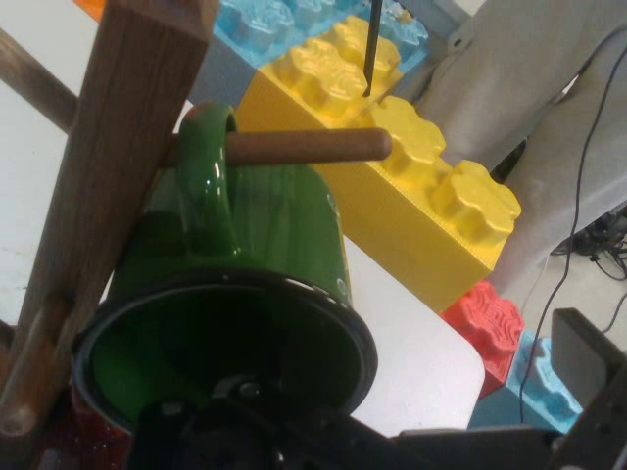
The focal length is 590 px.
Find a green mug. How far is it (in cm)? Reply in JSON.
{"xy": [229, 284], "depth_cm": 15.8}
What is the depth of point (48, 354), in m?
0.169
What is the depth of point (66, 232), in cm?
17.3
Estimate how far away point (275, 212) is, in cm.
18.2
